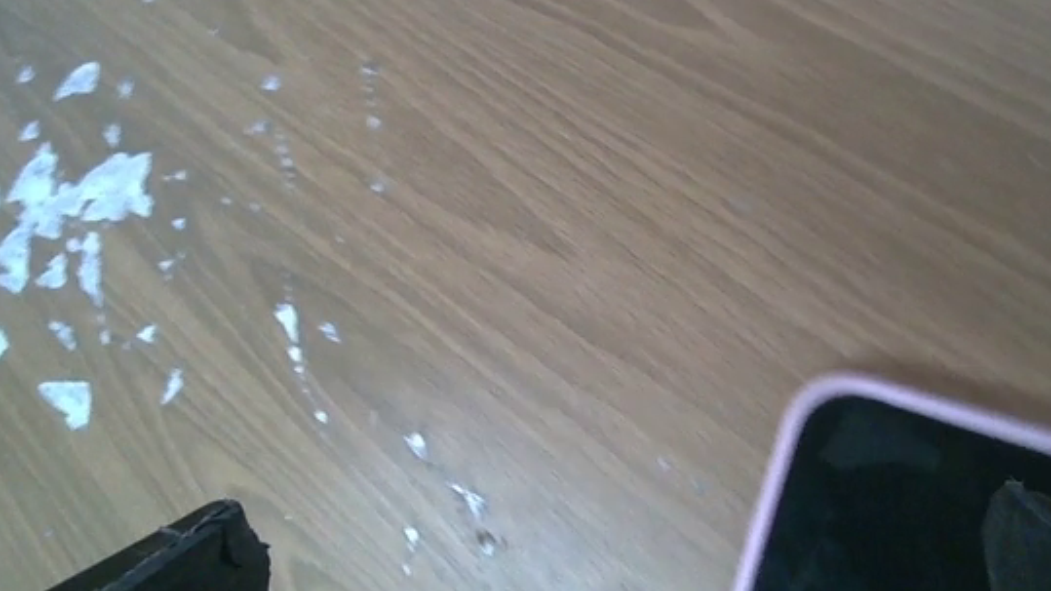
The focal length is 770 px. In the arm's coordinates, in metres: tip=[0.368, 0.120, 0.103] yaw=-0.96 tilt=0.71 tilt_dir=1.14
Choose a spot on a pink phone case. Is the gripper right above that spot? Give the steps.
Pink phone case: pixel (761, 525)
Where the gripper would land: (782, 469)
Gap right in the image ≈ -0.006 m
Gap up in the image ≈ -0.013 m
Image right, in the arm's axes = (cos(yaw), sin(yaw)) = (cos(-0.96), sin(-0.96)) = (0.574, -0.819)
Image up, in the arm's axes = (-sin(yaw), cos(yaw)) = (0.819, 0.574)
Move = gap right × image right + gap up × image up = -0.006 × (0.574, -0.819) + (-0.013) × (0.819, 0.574) = (-0.014, -0.003) m
Target = tip + move = (0.368, 0.120) + (-0.014, -0.003) = (0.354, 0.117) m
Length of the move = √((-0.014)² + (-0.003)²) = 0.014 m
Lined up (within 0.02 m)? 0.014 < 0.02, so yes
